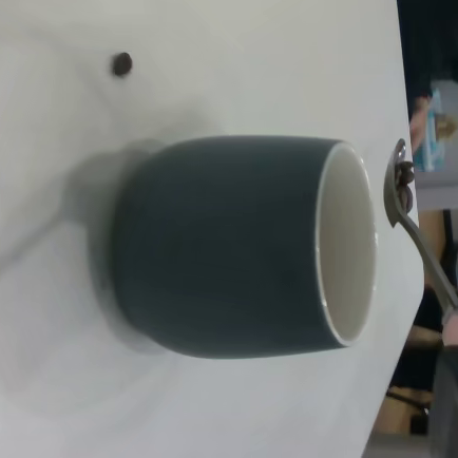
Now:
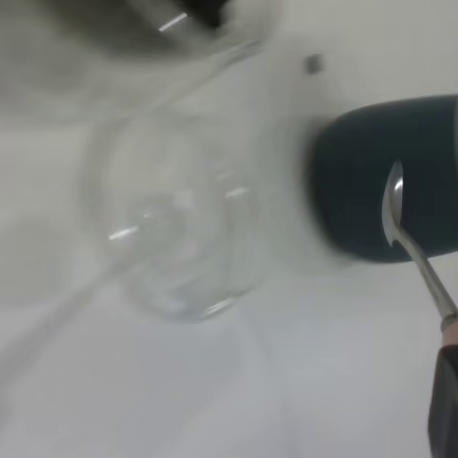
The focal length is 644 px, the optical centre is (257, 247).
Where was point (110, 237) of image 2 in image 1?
out of view
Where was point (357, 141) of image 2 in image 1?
[171, 212]
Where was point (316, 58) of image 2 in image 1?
[123, 55]
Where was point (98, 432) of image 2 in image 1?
out of view
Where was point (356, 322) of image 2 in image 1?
[190, 403]
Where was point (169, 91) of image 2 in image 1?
out of view
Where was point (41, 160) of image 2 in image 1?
out of view
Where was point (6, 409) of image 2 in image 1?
out of view
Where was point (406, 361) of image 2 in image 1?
[261, 409]
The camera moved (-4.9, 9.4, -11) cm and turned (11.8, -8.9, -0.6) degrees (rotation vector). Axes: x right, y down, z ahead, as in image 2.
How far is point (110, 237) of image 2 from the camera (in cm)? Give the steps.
Same point in image 1: out of view, so can't triangulate
Depth: about 24.6 cm
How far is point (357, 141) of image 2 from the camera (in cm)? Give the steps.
Same point in image 1: (171, 212)
Lens distortion: small
Without the rotation = (171, 212) rotated by (-11.8, 8.9, 0.6) degrees = (271, 345)
Parallax in y = 345 - 141 = 204 px
Pixels from centre = 345 - 247 = 98 px
Depth = (focal length * move down - pixels from centre * move ahead) / parallax = (644 * 9.4 - 98 * (-11)) / 204 = (6053.6 - (-1078)) / 204 = 7131.6 / 204 = 35.0 cm
